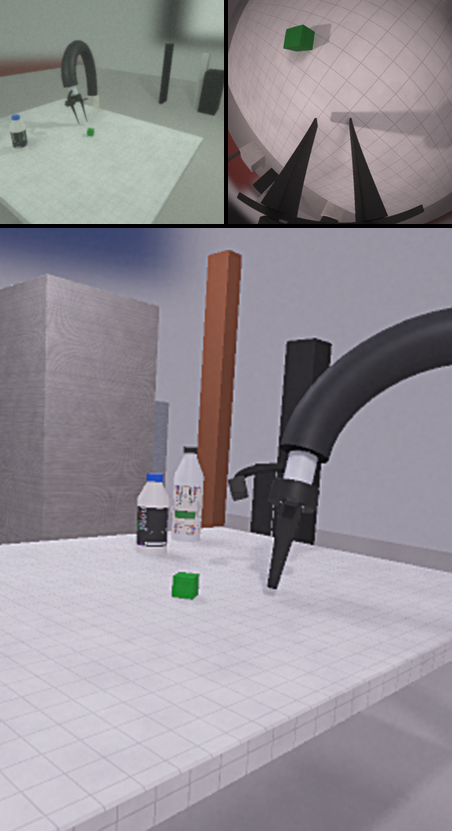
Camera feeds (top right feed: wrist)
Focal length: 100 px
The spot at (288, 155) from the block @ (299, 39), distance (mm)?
234 mm

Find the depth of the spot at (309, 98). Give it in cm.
14.7 cm

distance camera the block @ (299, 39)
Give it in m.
0.095 m

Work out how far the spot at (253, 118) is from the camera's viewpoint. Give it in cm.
22.5 cm

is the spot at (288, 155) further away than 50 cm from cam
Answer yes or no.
No

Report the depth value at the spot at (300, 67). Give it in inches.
5.4 in

